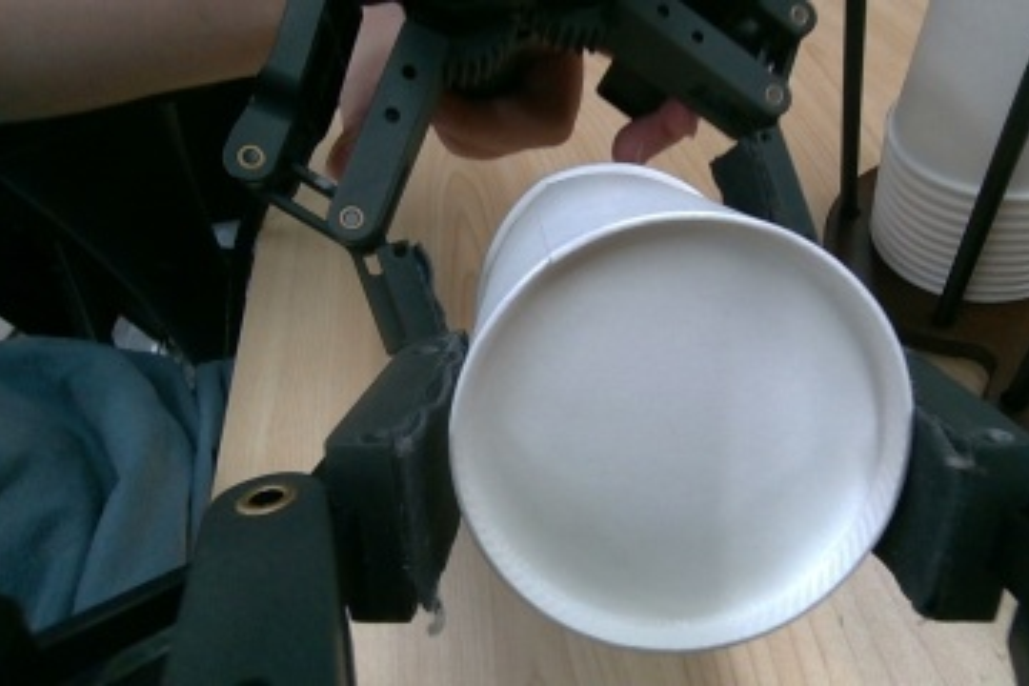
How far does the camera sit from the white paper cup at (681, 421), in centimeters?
about 7.7 centimeters
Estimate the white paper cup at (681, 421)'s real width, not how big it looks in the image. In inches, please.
about 2.2 inches
